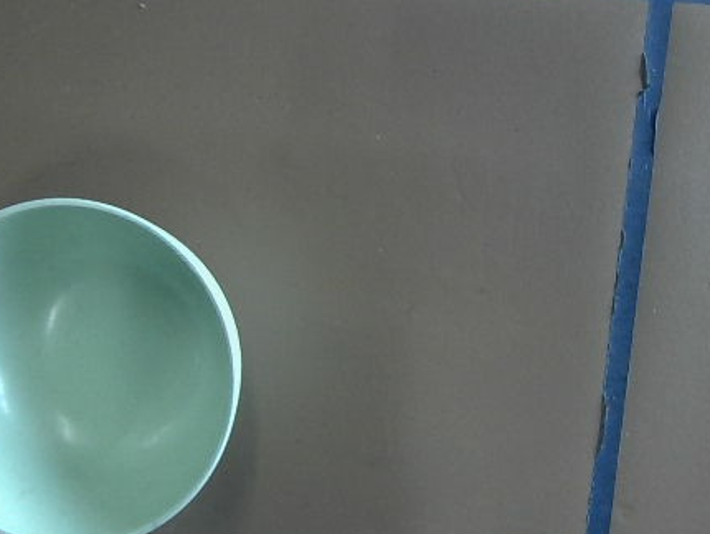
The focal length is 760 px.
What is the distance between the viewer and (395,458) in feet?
1.146

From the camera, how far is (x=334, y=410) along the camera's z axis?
35.1cm

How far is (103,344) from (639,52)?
26.8cm

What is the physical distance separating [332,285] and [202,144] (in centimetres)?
8.6

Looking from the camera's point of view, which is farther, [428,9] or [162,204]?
[162,204]

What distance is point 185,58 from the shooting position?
13.52 inches

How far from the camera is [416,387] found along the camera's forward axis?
0.345 m

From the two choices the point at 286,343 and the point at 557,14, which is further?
the point at 286,343

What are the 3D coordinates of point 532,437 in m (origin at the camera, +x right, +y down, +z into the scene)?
(0.079, 0.076, 0.341)

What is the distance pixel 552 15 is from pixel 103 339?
24.3cm

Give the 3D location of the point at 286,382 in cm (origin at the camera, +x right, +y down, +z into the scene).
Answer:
(-3.1, 5.2, 35.3)

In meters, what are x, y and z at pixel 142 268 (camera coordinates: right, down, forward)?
(-0.092, 0.000, 0.338)

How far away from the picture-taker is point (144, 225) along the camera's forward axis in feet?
0.981

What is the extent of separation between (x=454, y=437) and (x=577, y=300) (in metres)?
0.082

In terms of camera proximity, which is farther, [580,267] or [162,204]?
[162,204]

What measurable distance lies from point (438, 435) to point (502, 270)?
8.0cm

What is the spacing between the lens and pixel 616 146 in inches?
12.76

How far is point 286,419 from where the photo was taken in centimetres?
35.5

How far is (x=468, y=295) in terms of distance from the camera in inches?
13.31

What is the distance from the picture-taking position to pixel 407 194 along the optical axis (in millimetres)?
337

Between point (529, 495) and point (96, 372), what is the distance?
7.86 inches
